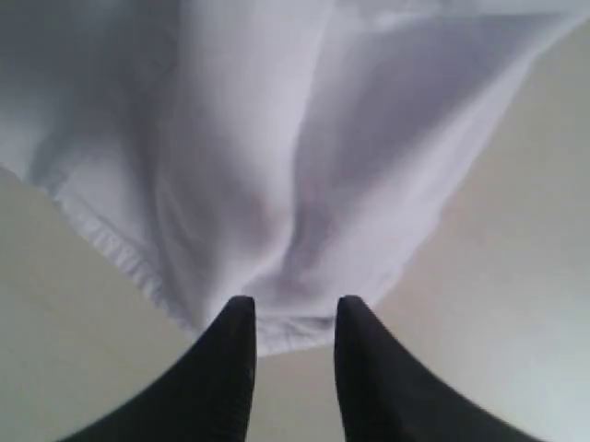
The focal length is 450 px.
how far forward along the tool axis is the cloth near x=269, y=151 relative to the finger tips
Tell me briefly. About 4.7 cm along the axis.
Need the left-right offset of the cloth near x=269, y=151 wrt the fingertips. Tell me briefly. Close to 0.7 cm left.
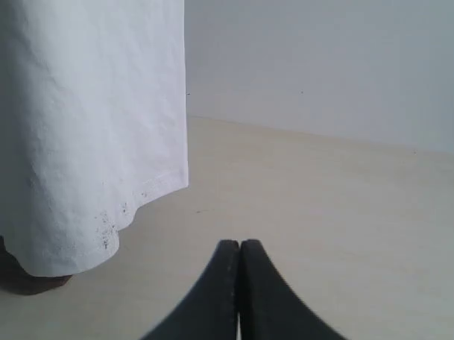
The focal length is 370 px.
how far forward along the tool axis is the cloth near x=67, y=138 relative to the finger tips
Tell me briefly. About 12.1 cm along the axis.
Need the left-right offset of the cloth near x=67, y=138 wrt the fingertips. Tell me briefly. Close to 10.4 cm left.
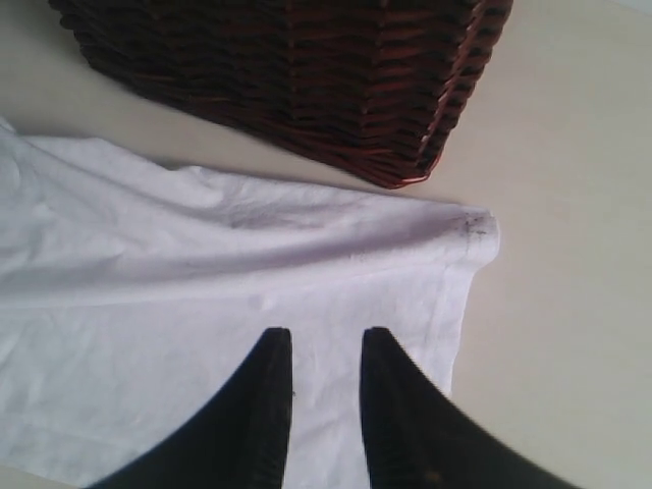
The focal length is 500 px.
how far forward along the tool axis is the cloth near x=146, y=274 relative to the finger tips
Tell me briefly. About 20.3 cm along the axis.
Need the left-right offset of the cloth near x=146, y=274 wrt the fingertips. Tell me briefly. Close to 11.6 cm left.
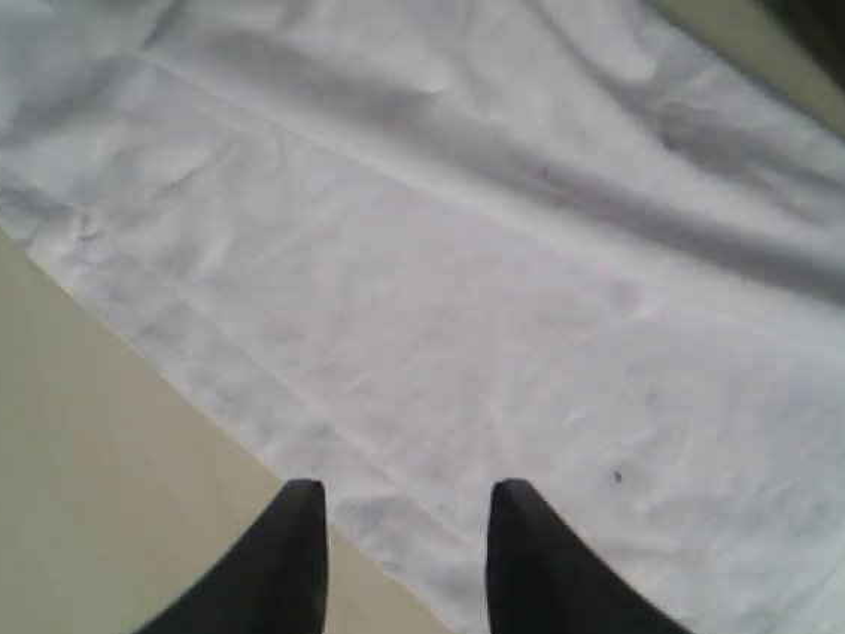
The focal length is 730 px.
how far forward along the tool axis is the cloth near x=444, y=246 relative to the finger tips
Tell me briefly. About 14.9 cm along the axis.
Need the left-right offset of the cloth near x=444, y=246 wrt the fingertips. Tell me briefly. Close to 1.6 cm right.
